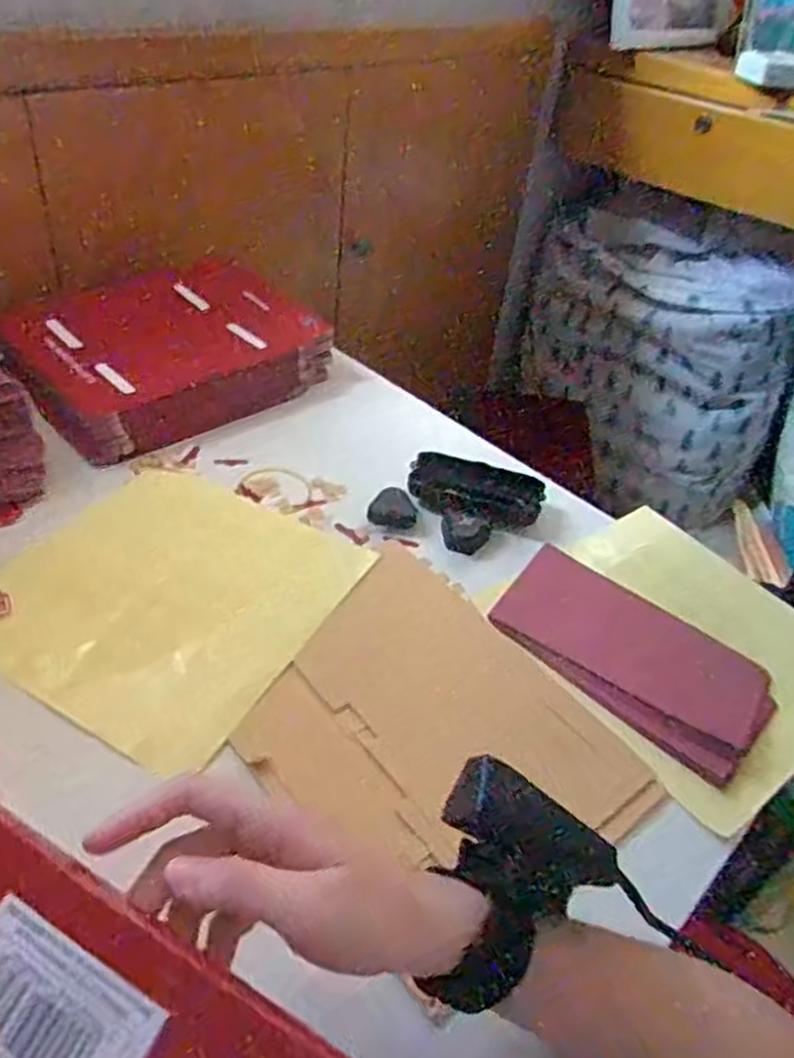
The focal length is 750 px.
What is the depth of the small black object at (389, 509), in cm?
60.8
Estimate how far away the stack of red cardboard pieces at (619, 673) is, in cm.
51.6
